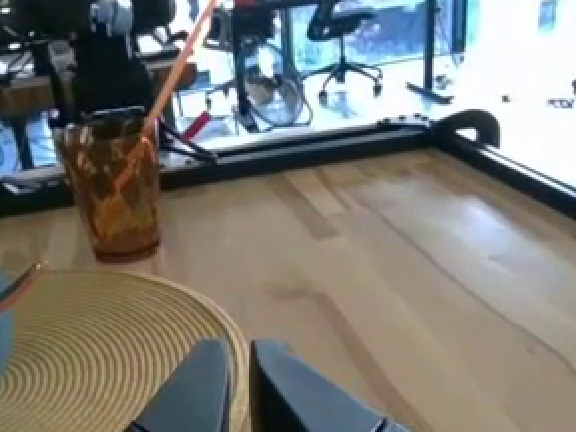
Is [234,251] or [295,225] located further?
[295,225]

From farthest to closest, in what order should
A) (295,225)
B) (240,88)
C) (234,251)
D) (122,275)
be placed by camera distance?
(240,88)
(295,225)
(234,251)
(122,275)

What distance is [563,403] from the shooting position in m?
0.354

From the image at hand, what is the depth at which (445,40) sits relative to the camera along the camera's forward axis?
4855mm

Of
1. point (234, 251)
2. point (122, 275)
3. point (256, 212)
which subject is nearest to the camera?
point (122, 275)

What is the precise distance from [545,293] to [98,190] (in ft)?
1.125

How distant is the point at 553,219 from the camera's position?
580 mm

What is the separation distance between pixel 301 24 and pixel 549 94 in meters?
1.626

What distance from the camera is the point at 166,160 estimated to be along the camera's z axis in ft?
2.471

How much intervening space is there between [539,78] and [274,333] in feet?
15.194

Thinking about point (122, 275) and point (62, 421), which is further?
point (122, 275)

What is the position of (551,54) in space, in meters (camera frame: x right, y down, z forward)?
(1.755, -1.084, 4.809)

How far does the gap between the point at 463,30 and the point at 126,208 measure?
4630mm

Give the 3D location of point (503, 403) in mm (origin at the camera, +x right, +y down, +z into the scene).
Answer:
(112, 99, 356)

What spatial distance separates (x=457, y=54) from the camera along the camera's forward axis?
4.885 metres

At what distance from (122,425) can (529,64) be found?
493.6 cm

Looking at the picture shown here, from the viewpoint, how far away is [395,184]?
69.0cm

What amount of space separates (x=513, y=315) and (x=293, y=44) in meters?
4.192

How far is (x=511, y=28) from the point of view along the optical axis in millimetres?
4854

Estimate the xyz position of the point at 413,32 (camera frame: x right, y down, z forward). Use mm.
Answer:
(845, -1266, 4803)

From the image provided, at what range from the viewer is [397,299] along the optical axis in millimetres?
466

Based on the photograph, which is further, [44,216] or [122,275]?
[44,216]

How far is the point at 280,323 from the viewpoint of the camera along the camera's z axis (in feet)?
1.460
